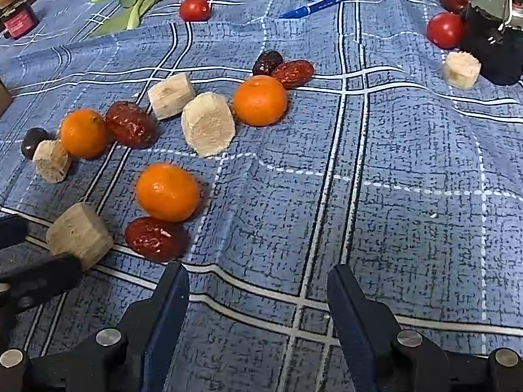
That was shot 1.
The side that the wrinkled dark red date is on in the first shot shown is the left.
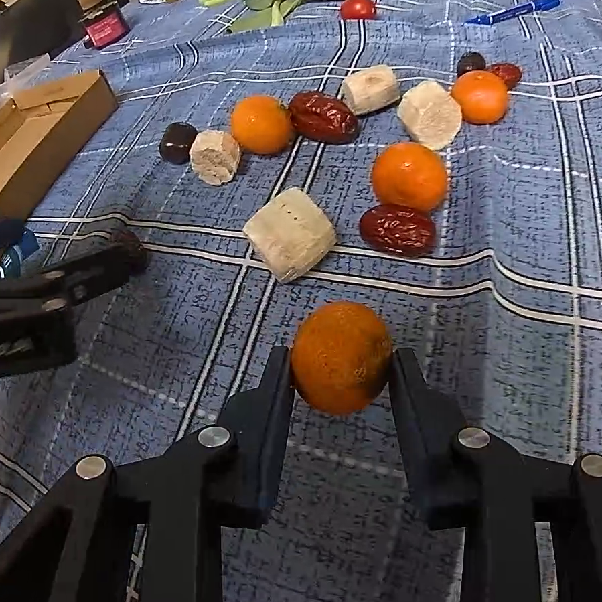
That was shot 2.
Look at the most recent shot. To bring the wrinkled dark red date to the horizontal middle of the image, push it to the left.
